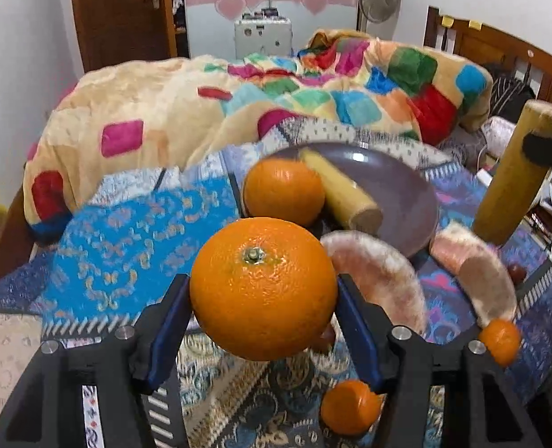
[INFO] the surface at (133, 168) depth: 43.4 centimeters.
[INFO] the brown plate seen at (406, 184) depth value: 27.5 centimeters.
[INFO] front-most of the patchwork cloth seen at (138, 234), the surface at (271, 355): The surface at (271, 355).
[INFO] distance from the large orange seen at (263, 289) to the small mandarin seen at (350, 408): 9.1 centimeters.
